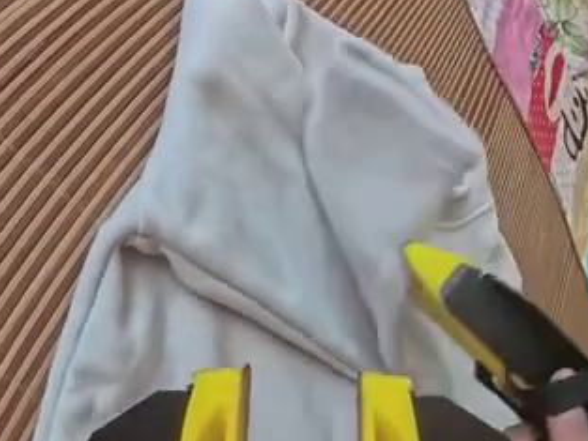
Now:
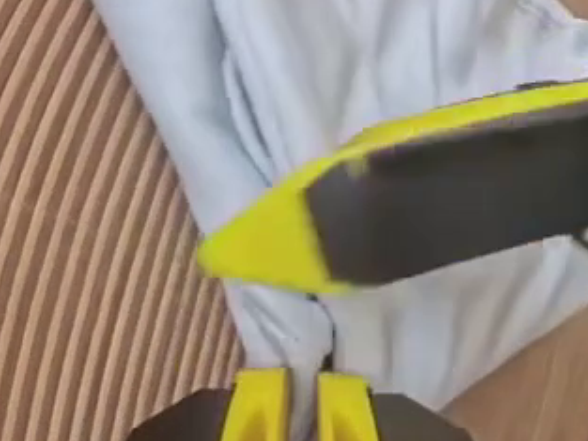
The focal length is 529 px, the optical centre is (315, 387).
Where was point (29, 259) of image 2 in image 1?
out of view
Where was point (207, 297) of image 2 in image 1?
out of view
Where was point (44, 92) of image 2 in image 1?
out of view
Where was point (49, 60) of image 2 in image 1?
out of view
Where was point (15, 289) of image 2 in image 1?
out of view
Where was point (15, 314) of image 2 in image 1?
out of view
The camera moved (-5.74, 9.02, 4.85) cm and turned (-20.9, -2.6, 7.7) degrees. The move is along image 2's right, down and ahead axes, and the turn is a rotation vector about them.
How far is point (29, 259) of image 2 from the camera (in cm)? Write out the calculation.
In image 1: out of view, so can't triangulate
Depth: about 18.5 cm
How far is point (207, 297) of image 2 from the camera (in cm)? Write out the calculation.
In image 1: out of view, so can't triangulate
Depth: about 24.8 cm
